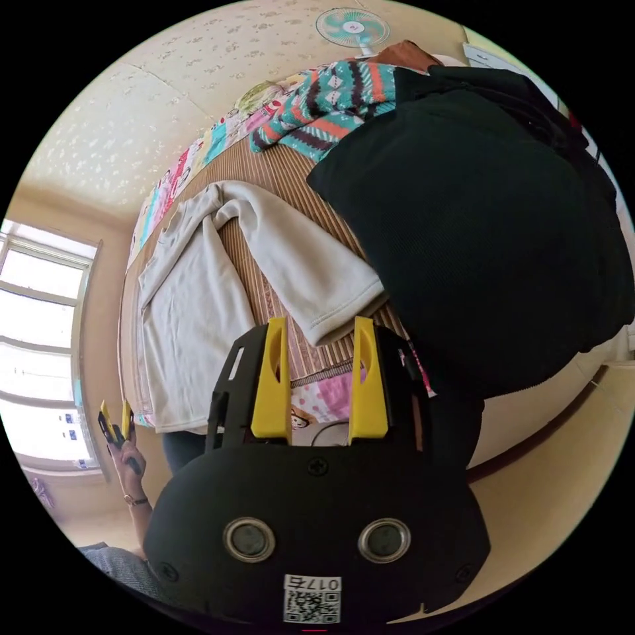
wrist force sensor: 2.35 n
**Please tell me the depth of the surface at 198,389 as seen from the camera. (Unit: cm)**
35.5

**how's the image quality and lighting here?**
bright and fairly clear, with strong fisheye distortion

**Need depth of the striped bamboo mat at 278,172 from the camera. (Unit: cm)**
37.1

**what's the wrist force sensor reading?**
the wrist force sensor reads 2.35 n.

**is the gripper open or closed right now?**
it's open

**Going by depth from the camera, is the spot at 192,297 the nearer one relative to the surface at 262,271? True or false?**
False.

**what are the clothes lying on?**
they're spread out on a brown striped mat on what looks like a bed.

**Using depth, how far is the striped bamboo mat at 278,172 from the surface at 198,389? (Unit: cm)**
56.2

